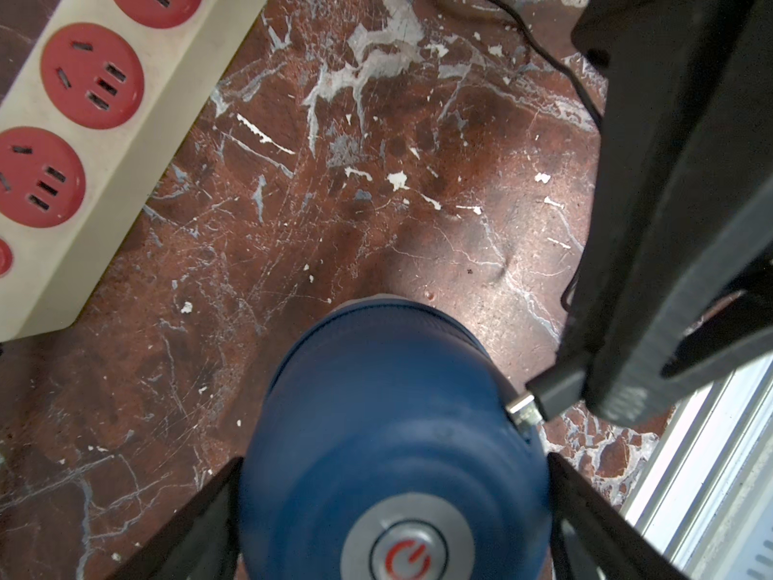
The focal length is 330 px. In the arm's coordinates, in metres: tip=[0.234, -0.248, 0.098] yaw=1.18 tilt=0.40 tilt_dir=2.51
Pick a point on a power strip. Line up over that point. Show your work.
Power strip: pixel (17, 268)
Going straight down, the gripper lands at: (390, 472)
Gap right in the picture ≈ -0.147 m
Gap up in the picture ≈ 0.056 m
Picture right, in the arm's axes = (cos(yaw), sin(yaw)) = (cos(1.18), sin(1.18)) = (0.381, 0.925)
Picture up, in the arm's axes = (-sin(yaw), cos(yaw)) = (-0.925, 0.381)
Move = gap right × picture right + gap up × picture up = -0.147 × (0.381, 0.925) + 0.056 × (-0.925, 0.381) = (-0.108, -0.115) m
New position = tip + move = (0.234, -0.248) + (-0.108, -0.115) = (0.126, -0.363) m
Distance to move = √((-0.108)² + (-0.115)²) = 0.158 m
Lined up to begin with (within 0.02 m)? 0.158 ≥ 0.02, so no
